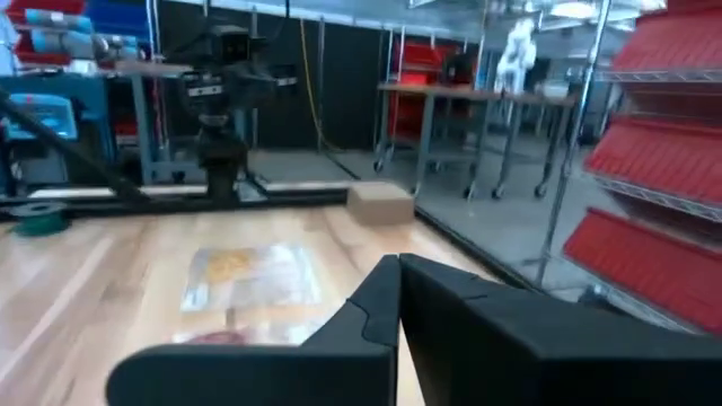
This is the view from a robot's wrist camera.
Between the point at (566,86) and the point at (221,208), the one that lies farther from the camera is the point at (566,86).
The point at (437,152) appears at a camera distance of 353 cm.
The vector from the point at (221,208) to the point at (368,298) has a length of 67 cm.
